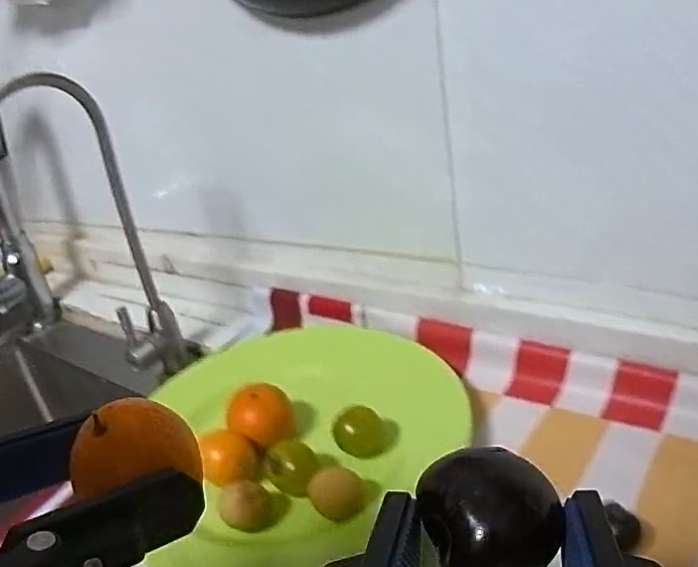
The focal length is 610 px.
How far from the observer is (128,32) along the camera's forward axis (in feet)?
1.61

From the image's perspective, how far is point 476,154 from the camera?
1.158 feet

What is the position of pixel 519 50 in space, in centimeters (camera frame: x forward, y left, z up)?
(30.8, -8.7, 12.9)

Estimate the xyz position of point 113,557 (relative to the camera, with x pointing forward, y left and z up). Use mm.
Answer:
(125, 57, -60)

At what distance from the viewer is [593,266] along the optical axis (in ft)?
1.11

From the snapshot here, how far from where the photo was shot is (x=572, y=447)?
309mm

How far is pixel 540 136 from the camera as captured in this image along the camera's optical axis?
12.72 inches

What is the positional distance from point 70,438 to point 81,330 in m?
0.48

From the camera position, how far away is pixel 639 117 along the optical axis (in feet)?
0.93

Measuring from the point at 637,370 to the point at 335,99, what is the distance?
257mm

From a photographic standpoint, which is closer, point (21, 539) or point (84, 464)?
point (21, 539)

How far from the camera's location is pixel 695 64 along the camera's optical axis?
0.25 metres

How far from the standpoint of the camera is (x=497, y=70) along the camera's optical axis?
321 millimetres

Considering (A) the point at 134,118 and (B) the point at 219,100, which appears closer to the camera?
(B) the point at 219,100

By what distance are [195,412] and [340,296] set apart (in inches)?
5.30

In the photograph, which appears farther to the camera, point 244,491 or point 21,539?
point 244,491

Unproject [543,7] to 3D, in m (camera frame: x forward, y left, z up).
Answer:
(0.289, -0.094, 0.148)

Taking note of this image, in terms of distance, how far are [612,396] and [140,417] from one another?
0.27m

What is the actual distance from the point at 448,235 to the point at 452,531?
11.82 inches

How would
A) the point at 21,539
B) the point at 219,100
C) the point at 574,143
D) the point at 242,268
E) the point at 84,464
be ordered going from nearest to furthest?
1. the point at 21,539
2. the point at 84,464
3. the point at 574,143
4. the point at 219,100
5. the point at 242,268

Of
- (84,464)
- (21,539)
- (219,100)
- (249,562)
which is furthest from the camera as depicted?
(219,100)

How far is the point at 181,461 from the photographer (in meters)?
0.16
